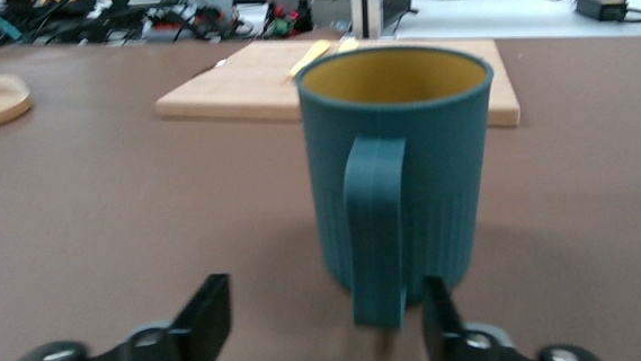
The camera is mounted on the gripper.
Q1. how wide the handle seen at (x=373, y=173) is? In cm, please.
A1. 1.7 cm

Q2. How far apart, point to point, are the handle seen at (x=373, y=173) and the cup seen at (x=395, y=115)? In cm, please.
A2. 2.1 cm

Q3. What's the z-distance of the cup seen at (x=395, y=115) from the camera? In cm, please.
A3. 14.8 cm

